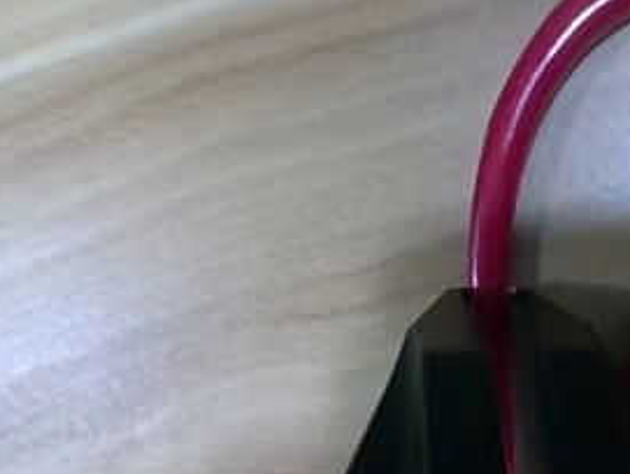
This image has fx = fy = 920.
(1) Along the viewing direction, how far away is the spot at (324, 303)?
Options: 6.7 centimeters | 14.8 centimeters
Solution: 14.8 centimeters
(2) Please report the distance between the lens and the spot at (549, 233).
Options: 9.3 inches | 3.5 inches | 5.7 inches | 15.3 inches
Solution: 5.7 inches
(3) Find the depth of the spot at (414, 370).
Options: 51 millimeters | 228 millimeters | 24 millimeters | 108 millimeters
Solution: 108 millimeters
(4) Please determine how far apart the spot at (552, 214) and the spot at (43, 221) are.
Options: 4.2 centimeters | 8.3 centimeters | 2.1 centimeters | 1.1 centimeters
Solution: 8.3 centimeters
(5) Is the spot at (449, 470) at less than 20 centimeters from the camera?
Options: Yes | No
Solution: Yes
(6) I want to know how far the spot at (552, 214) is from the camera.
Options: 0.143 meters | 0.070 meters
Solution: 0.143 meters
